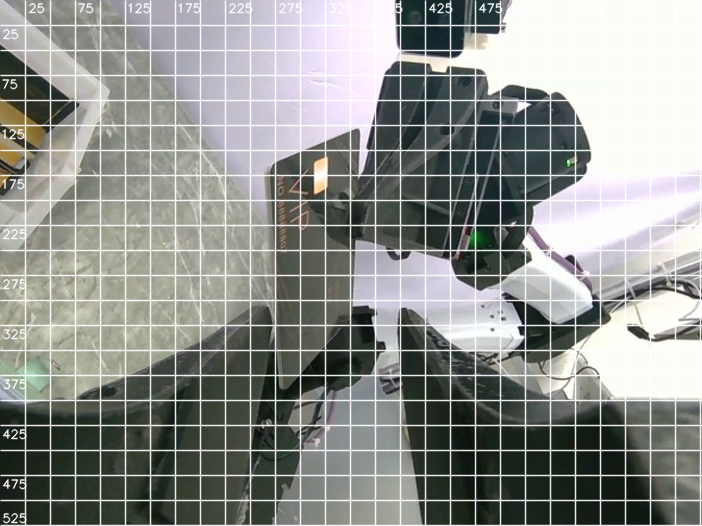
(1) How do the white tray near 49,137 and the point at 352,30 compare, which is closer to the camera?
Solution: The white tray near 49,137.
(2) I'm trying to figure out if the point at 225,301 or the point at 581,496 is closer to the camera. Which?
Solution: The point at 581,496.
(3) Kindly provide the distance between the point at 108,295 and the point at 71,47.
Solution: 12.8 inches.
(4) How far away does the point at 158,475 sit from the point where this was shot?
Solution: 2.9 inches.
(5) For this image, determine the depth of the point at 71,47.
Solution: 19.9 inches.
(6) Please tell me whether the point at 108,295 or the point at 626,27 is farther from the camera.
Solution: The point at 626,27.
